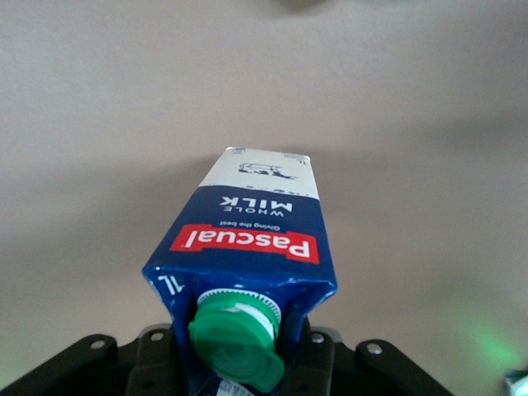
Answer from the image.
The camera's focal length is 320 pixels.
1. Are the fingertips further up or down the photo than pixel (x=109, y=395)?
up
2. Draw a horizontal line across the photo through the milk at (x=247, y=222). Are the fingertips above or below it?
below
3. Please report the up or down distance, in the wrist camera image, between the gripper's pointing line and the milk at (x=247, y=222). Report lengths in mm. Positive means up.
55
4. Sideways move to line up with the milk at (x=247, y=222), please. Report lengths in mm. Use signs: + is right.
2
